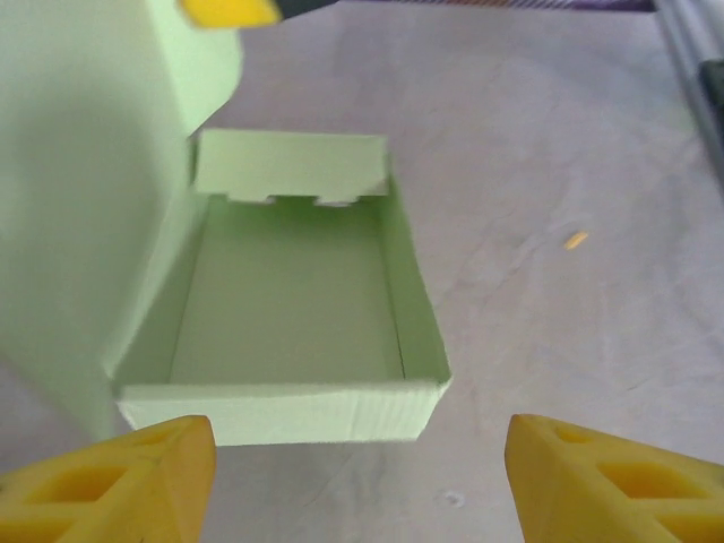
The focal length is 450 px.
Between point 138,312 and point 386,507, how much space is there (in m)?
0.14

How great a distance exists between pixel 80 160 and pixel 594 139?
37.9 cm

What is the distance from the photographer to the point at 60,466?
0.07m

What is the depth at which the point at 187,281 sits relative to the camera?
0.724 ft

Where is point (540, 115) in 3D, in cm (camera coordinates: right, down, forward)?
(16.7, -14.2, 39.9)

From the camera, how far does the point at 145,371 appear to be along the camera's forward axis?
0.551ft

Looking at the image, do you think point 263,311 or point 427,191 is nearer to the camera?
point 263,311

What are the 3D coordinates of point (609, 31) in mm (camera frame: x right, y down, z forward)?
(290, -277, 503)

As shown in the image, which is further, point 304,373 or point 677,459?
point 304,373

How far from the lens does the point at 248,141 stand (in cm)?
23.0

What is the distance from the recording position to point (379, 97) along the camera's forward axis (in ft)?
1.43

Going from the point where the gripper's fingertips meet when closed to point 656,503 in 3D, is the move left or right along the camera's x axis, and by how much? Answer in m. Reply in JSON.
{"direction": "right", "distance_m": 0.040}

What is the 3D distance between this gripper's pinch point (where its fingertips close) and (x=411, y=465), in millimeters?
138

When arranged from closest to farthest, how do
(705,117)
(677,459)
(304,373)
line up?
(677,459) → (304,373) → (705,117)

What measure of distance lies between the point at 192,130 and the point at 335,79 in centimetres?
27.8

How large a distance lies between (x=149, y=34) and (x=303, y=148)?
8.4 cm

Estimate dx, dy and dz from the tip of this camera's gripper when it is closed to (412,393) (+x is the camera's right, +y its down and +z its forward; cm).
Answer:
(1.8, 0.5, 5.6)

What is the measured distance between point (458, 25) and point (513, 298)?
1.342 ft

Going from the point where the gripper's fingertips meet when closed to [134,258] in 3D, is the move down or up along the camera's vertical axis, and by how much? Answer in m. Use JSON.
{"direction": "up", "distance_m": 0.041}

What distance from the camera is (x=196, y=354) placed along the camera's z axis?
0.20 metres

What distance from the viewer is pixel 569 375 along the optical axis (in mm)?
240

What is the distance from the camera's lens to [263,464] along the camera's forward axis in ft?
0.72

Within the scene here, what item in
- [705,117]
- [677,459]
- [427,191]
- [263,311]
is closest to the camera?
[677,459]

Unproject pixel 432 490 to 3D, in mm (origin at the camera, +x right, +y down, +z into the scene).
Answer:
(36, 102, 207)

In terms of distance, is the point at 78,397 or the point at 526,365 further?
the point at 526,365

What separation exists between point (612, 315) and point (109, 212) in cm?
26.7

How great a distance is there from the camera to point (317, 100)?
17.33 inches
